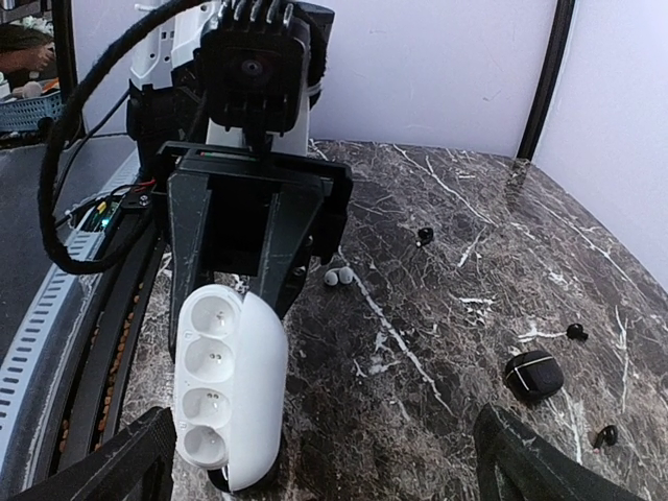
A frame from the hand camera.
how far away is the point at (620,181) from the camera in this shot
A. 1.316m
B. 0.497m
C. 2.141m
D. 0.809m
B
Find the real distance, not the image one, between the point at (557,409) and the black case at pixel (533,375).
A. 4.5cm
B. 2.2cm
A
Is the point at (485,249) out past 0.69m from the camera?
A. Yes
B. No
B
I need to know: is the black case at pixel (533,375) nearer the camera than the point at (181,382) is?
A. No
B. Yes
A
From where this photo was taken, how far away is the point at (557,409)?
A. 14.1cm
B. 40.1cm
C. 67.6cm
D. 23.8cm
D
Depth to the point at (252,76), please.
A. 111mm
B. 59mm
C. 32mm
A
